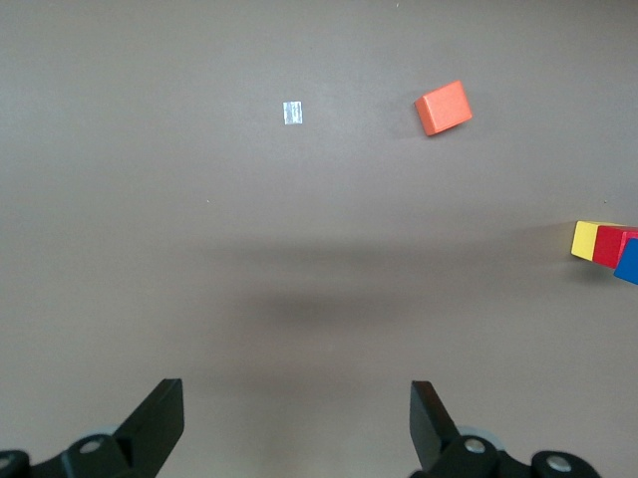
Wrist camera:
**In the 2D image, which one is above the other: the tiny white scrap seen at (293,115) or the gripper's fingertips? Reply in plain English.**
In the 2D image, the tiny white scrap seen at (293,115) is above the gripper's fingertips.

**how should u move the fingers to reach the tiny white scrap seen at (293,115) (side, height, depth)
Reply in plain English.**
Move the gripper 3.0 centimeters to the left, 20.6 centimeters up and 38.7 centimeters forward.

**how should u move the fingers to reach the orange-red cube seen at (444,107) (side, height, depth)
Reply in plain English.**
Move the gripper 16.0 centimeters to the right, 20.2 centimeters up and 32.9 centimeters forward.

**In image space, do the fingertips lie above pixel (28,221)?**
No.

